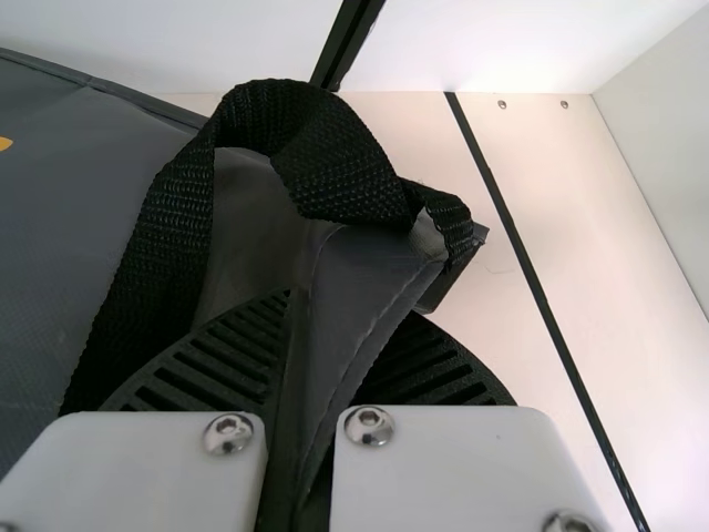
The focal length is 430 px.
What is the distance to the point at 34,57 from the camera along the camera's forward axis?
320 mm

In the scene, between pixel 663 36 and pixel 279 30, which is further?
pixel 663 36

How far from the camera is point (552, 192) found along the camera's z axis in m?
0.573

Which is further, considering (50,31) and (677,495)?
(677,495)

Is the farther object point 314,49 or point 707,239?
point 707,239

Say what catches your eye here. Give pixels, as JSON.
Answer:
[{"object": "bag", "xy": [356, 277]}]

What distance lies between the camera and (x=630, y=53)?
24.19 inches

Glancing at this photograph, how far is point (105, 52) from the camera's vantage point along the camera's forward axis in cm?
34.3

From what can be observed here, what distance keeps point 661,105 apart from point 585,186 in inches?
6.50

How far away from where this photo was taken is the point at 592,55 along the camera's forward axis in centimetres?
58.8

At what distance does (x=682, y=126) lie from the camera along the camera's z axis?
0.597 m

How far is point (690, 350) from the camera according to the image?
57.5 cm

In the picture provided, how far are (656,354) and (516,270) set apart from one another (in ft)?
0.749

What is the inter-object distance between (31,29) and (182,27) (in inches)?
4.03

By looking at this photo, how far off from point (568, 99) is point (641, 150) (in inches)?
5.25

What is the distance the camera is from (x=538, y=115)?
621 mm

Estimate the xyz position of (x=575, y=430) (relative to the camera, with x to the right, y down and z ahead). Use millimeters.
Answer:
(233, 181, 452)

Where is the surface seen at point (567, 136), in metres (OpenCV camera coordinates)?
(0.314, -0.180, 0.633)
